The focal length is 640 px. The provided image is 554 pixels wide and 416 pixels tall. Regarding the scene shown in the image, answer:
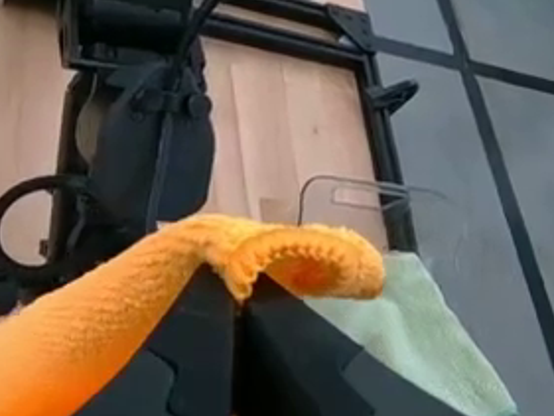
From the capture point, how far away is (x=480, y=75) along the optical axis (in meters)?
2.543

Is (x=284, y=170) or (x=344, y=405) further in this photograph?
(x=284, y=170)

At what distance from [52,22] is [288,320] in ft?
1.950

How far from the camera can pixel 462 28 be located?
2637mm

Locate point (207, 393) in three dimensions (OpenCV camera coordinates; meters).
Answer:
(-0.007, 0.019, 0.064)

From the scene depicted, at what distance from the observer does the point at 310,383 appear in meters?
0.069

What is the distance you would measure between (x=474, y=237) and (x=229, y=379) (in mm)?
2144

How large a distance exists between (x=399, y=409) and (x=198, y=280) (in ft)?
0.135

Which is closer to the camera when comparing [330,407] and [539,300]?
[330,407]

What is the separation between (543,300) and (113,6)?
6.749ft

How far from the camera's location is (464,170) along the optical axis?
2.252 metres

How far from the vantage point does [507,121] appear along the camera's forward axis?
2.506 m

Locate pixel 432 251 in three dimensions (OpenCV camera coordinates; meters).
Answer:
(0.152, 0.043, 0.685)

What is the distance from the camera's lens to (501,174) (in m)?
2.336

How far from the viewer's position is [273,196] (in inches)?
25.35

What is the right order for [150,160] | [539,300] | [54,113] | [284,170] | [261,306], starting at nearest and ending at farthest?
[261,306], [150,160], [54,113], [284,170], [539,300]

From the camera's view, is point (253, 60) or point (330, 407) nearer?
point (330, 407)

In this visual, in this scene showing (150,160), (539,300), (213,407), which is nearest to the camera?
(213,407)

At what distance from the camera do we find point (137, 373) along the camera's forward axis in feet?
0.220

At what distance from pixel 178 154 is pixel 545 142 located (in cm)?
246.9

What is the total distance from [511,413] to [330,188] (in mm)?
265

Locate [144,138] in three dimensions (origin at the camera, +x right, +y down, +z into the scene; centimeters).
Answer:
(-6.3, -3.3, 29.7)

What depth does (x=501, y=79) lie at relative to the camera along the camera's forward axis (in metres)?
2.602
